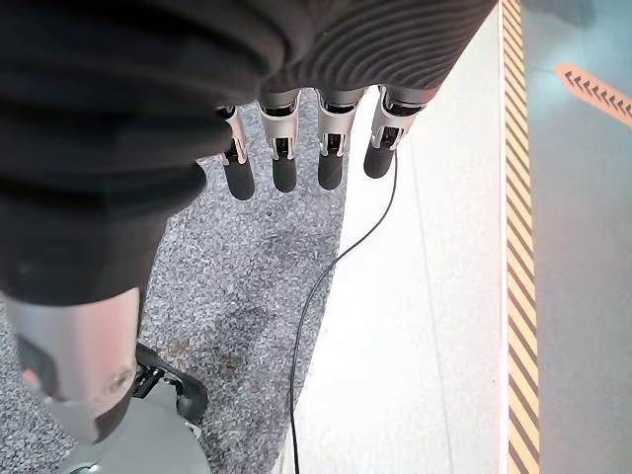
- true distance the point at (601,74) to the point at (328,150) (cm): 163.4
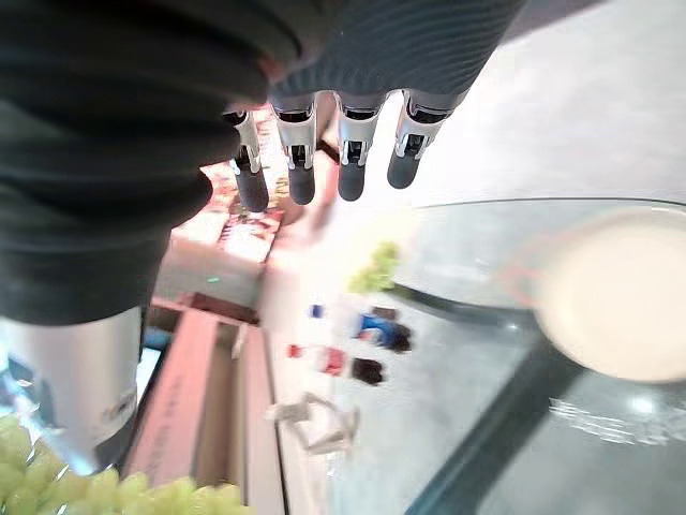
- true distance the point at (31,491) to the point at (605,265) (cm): 54.0
